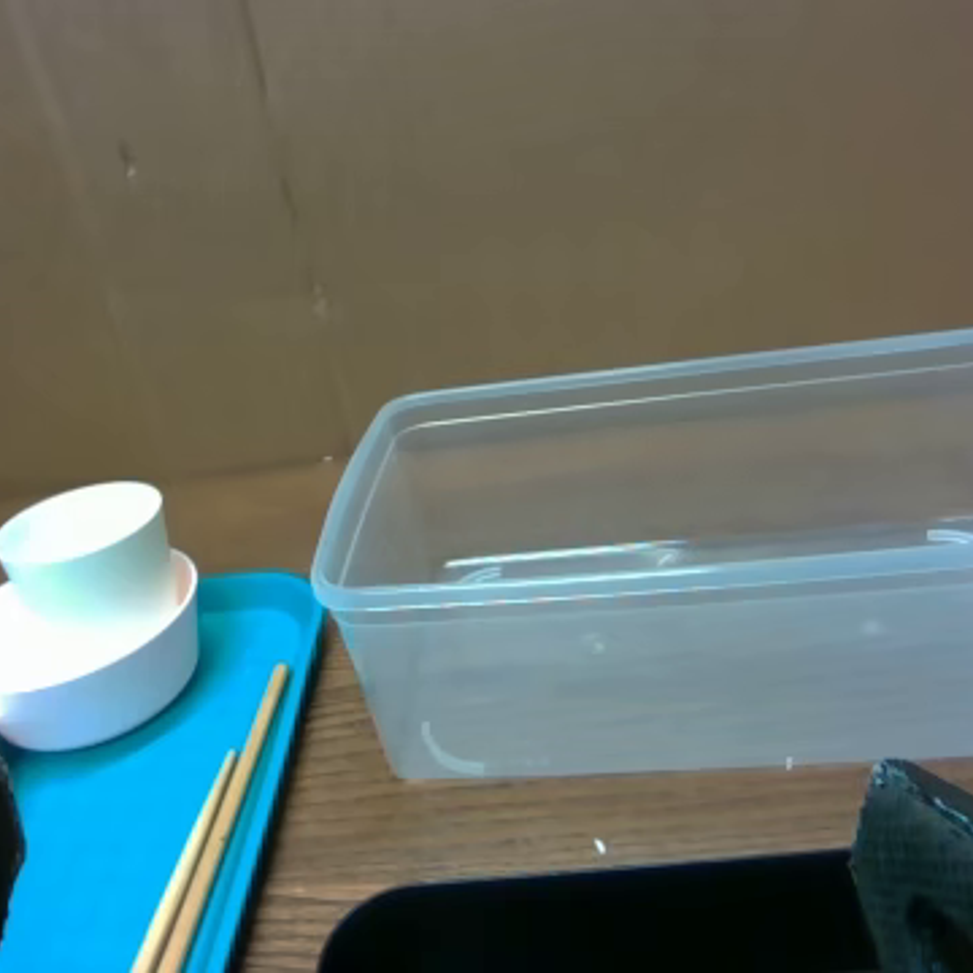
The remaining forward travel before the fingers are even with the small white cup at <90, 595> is 0.253 m.
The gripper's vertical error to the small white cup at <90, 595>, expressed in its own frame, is 0.132 m down.
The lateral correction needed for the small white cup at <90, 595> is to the left.
